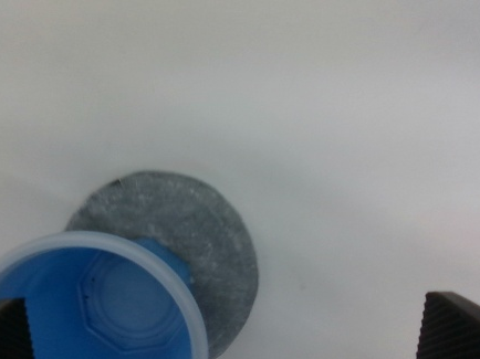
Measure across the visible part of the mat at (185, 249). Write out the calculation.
True size ≈ 8.2 cm
Edges: (110, 182), (252, 309)
Size in the image = √((252 - 110)² + (309 - 182)²) = 191 px
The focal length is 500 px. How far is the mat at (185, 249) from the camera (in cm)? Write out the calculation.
Distance = focal length · true size / size in the image = 500 · 8.2 / 191 = 21.5 cm
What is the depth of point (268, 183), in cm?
21.6
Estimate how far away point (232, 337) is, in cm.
21.8
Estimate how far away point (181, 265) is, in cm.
21.5
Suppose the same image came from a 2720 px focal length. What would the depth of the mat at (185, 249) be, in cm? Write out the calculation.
Distance = focal length · true size / size in the image = 2720 · 8.2 / 191 = 116.8 cm
